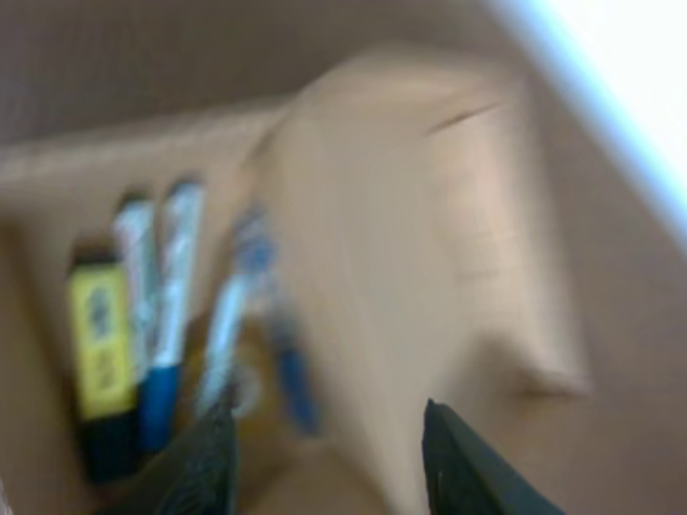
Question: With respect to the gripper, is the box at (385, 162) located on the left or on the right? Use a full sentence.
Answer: Measured against the claw, the box at (385, 162) lies right.

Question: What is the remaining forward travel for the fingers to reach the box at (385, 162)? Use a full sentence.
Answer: Depth-wise, along the approach, the box at (385, 162) lies in front of the fingers by 16.8 centimetres.

